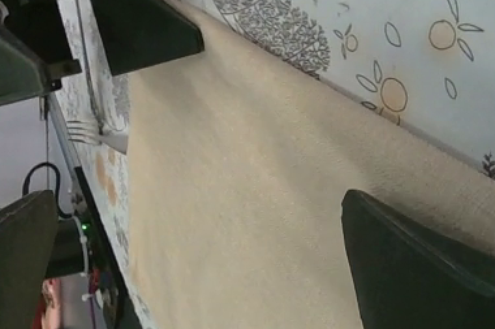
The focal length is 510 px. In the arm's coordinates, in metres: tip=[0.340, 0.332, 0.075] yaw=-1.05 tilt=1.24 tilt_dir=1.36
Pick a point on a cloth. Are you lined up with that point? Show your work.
Cloth: at (246, 156)
Where the gripper would land if lowered vertically: (351, 180)
Gap right in the picture ≈ -0.073 m
Gap up in the picture ≈ -0.007 m (as if seen from straight overhead; perspective puts the point's pixel above the landing spot)
Picture right, in the arm's axes = (cos(yaw), sin(yaw)) = (cos(-1.05), sin(-1.05)) = (0.498, -0.867)
Picture up, in the arm's axes = (-sin(yaw), cos(yaw)) = (0.867, 0.498)
Move = gap right * picture right + gap up * picture up = -0.073 * (0.498, -0.867) + (-0.007) * (0.867, 0.498) = (-0.042, 0.060) m
Goal = tip + move = (0.340, 0.332) + (-0.042, 0.060) = (0.298, 0.392) m
Length of the move = sqrt((-0.042)^2 + 0.060^2) = 0.073 m
Lined up (within 0.02 m)? 0.073 >= 0.02, so no
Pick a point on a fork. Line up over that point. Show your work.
Fork: at (85, 131)
Where the gripper would land if lowered vertically: (351, 180)
Gap right in the picture ≈ -0.411 m
Gap up in the picture ≈ -0.050 m (as if seen from straight overhead; perspective puts the point's pixel above the landing spot)
Picture right, in the arm's axes = (cos(yaw), sin(yaw)) = (cos(-1.05), sin(-1.05)) = (0.498, -0.867)
Picture up, in the arm's axes = (-sin(yaw), cos(yaw)) = (0.867, 0.498)
Move = gap right * picture right + gap up * picture up = -0.411 * (0.498, -0.867) + (-0.050) * (0.867, 0.498) = (-0.248, 0.331) m
Goal = tip + move = (0.340, 0.332) + (-0.248, 0.331) = (0.092, 0.663) m
Length of the move = sqrt((-0.248)^2 + 0.331^2) = 0.414 m
Lined up before the move (within 0.02 m)? 0.414 >= 0.02, so no
